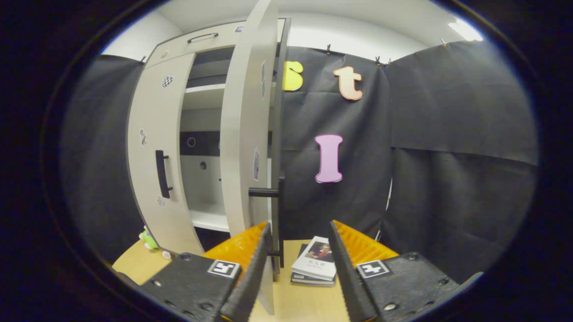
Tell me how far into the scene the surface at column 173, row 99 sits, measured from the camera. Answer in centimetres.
17.9 cm.
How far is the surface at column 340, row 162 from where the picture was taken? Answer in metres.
0.623 m.
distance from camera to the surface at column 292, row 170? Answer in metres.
0.580 m.
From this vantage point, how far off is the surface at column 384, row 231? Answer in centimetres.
65.3 cm.
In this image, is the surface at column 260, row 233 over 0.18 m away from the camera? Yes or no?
No.
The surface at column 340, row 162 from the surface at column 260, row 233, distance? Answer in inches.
22.1 in.
